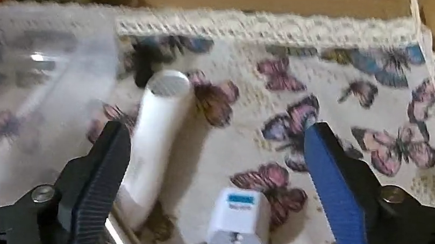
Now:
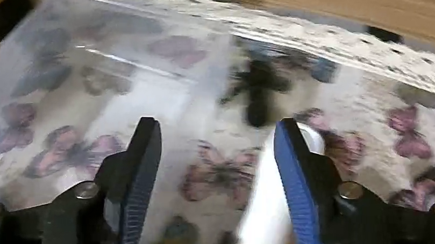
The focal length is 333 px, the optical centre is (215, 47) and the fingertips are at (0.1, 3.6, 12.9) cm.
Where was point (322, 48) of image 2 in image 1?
[199, 29]
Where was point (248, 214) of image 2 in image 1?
[136, 139]
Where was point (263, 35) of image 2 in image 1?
[151, 28]
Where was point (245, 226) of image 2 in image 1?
[134, 145]
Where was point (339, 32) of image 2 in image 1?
[212, 16]
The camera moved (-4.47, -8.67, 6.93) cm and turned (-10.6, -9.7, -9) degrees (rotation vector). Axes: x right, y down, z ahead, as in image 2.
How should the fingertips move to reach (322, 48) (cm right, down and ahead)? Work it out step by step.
Match in image 1: (199, 29)
Lens distortion: small
With the camera's turn undone = (199, 29) rotated by (10.6, 9.7, 9) degrees = (264, -32)
Parallax in y = -32 - 48 = -80 px
Pixels from centre = -32 - 47 = -79 px
Depth = (focal length * move down - pixels from centre * move ahead) / parallax = (333 * (-8.67) - (-79) * 6.93) / (-80) = (-2887.11 - (-547.47)) / (-80) = -2339.64 / (-80) = 29.2 cm
Right of the camera ≈ 9.8 cm
Down from the camera ≈ 0.1 cm
Offset = (right, down, depth) - fingertips = (9.8, 0.1, 29.2) - (0.1, 3.6, 12.9) = (9.7, -3.5, 16.3) cm
Between the fingers? no
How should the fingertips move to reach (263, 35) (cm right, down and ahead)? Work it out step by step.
Match in image 1: (151, 28)
Lens distortion: small
With the camera's turn undone = (151, 28) rotated by (10.6, 9.7, 9) degrees = (216, -40)
Parallax in y = -40 - 35 = -75 px
Pixels from centre = -40 - 47 = -87 px
Depth = (focal length * move down - pixels from centre * move ahead) / parallax = (333 * (-8.67) - (-87) * 6.93) / (-75) = (-2887.11 - (-602.91)) / (-75) = -2284.2 / (-75) = 30.5 cm
Right of the camera = (x - centre x) * depth / focal length = (263 - 215) * 30.5 / 333 = 4.4 cm
Down from the camera = (y - centre y) * depth / focal length = (35 - 47) * 30.5 / 333 = -1.1 cm
Offset = (right, down, depth) - fingertips = (4.4, -1.1, 30.5) - (0.1, 3.6, 12.9) = (4.3, -4.7, 17.6) cm
Between the fingers? no
